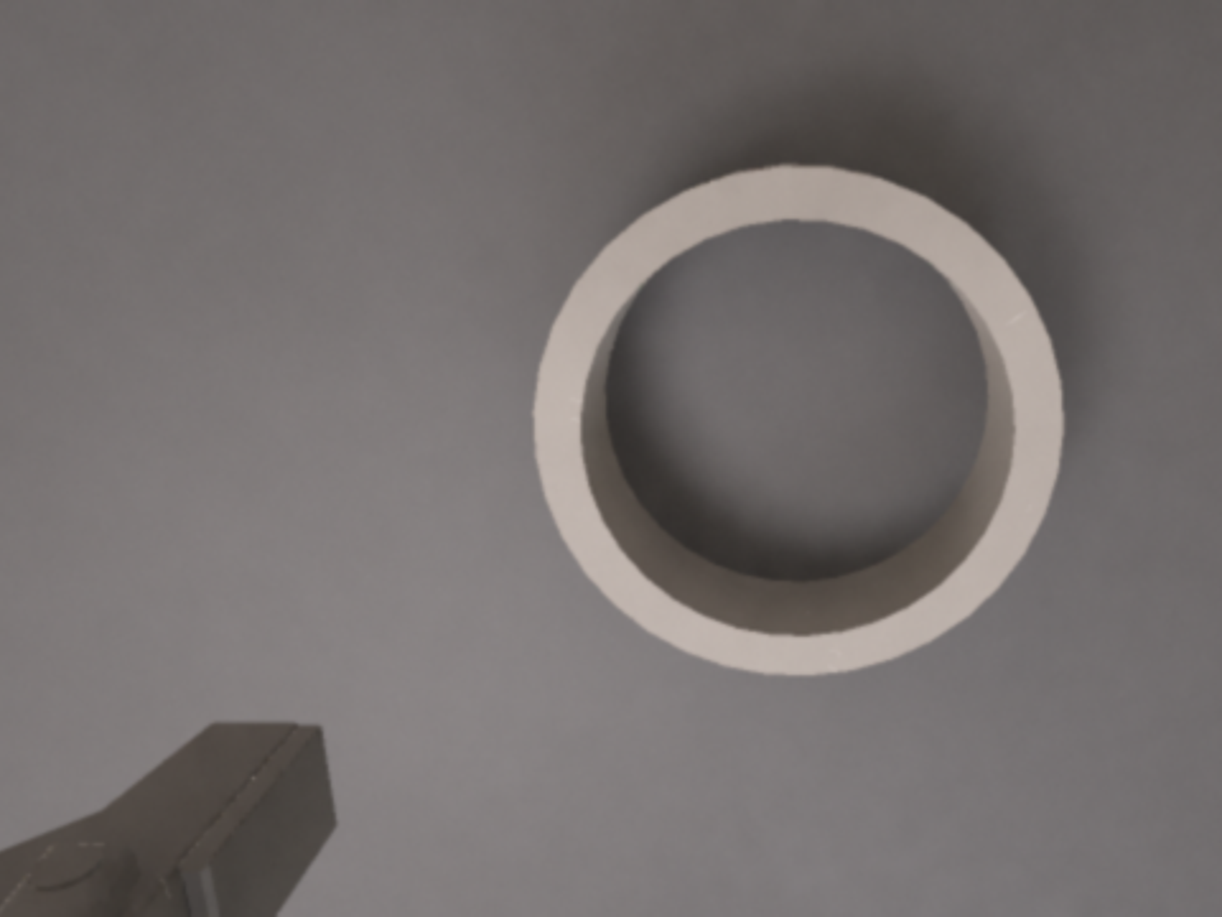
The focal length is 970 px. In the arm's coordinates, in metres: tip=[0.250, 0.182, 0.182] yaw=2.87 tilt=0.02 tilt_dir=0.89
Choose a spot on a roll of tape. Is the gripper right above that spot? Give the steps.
Roll of tape: at (826, 607)
Spot straight below the gripper: (786, 458)
Error right in the image ~ 0.008 m
Error up in the image ~ -0.027 m
Image right, in the arm's axes = (cos(yaw), sin(yaw)) = (cos(2.87), sin(2.87)) = (-0.963, 0.268)
Image up, in the arm's axes = (-sin(yaw), cos(yaw)) = (-0.268, -0.963)
Move = error right * image right + error up * image up = 0.008 * (-0.963, 0.268) + (-0.027) * (-0.268, -0.963) = (0.000, 0.028) m
Target = tip + move = (0.250, 0.182) + (0.000, 0.028) = (0.250, 0.210) m
Distance to move = sqrt(0.000**2 + 0.028**2) = 0.028 m
Lined up (within 0.02 m)? 0.028 >= 0.02, so no
